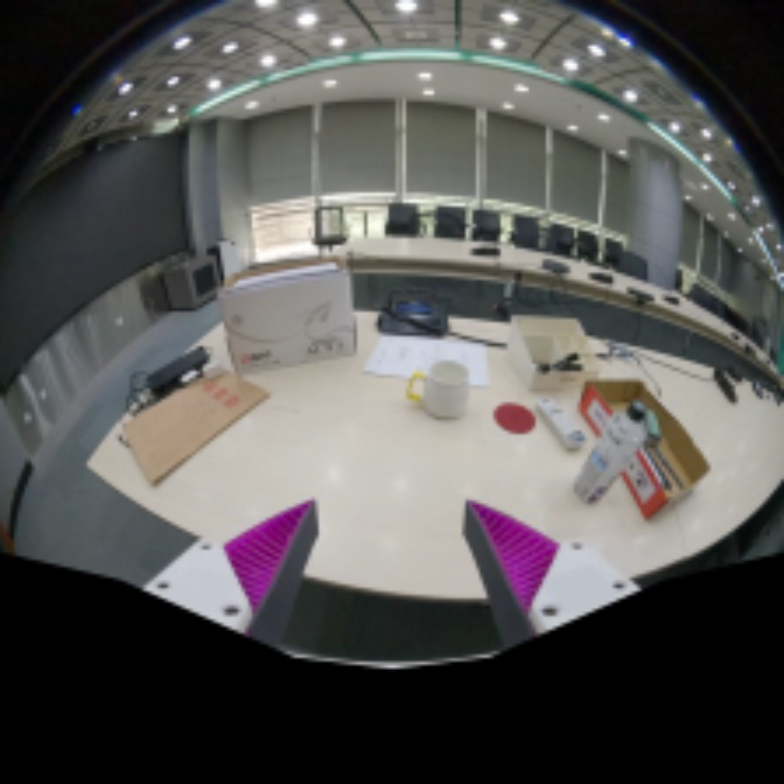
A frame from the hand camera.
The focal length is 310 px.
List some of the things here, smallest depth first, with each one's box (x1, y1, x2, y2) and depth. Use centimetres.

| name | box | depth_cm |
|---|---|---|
| white plastic bottle | [574, 399, 648, 504] | 33.3 |
| white mug | [406, 360, 469, 420] | 55.3 |
| white power strip | [536, 399, 584, 452] | 57.6 |
| red round coaster | [494, 402, 536, 434] | 59.2 |
| black electronic device | [147, 346, 210, 399] | 63.7 |
| white cardboard box | [217, 256, 357, 371] | 65.4 |
| white paper sheet | [364, 336, 490, 385] | 78.9 |
| black electronic device | [378, 294, 448, 336] | 90.6 |
| black office chair | [616, 252, 648, 280] | 252.4 |
| black office chair | [511, 214, 539, 248] | 378.8 |
| black office chair | [546, 224, 574, 256] | 408.4 |
| black office chair | [434, 206, 466, 238] | 409.4 |
| black office chair | [385, 203, 420, 238] | 412.7 |
| black office chair | [472, 210, 500, 242] | 422.5 |
| black office chair | [578, 231, 598, 262] | 432.2 |
| black office chair | [602, 238, 623, 270] | 448.2 |

